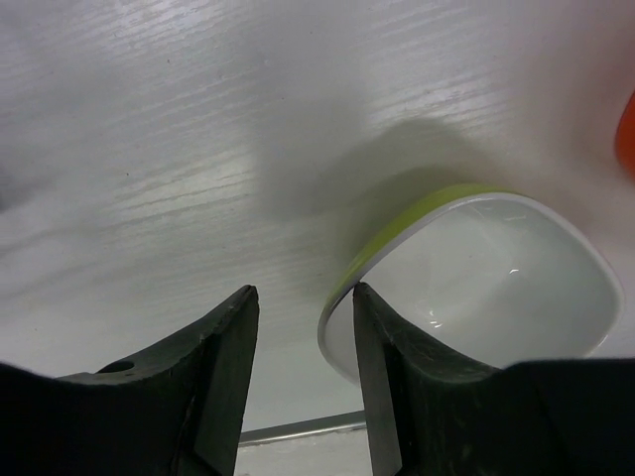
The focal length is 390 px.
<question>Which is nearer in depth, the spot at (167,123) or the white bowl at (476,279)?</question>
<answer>spot at (167,123)</answer>
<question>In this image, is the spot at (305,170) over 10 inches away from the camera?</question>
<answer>No.</answer>
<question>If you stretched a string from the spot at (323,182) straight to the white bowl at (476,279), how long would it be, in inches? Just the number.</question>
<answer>3.5</answer>
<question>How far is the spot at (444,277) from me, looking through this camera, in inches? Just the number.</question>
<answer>7.3</answer>
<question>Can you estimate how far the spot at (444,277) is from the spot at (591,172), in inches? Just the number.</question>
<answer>3.0</answer>
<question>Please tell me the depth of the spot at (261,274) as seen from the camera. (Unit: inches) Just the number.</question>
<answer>7.4</answer>
